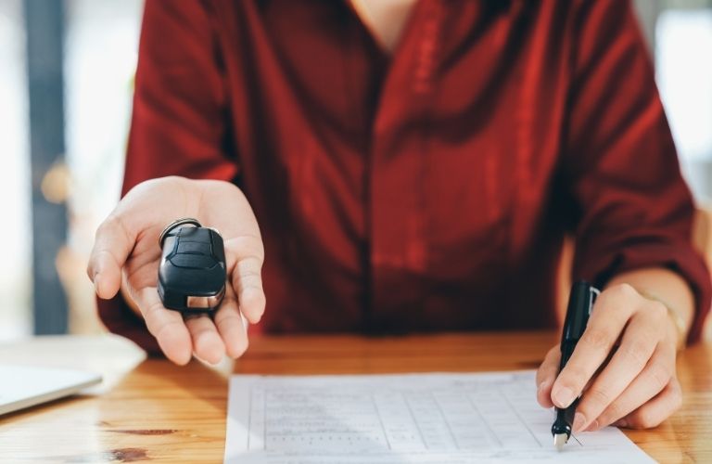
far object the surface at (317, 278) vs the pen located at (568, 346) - the surface at (317, 278)
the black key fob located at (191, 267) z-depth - 31.7 inches
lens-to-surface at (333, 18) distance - 45.2 inches
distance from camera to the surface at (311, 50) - 45.5 inches
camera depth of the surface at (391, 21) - 45.7 inches
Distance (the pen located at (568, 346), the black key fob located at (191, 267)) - 10.3 inches
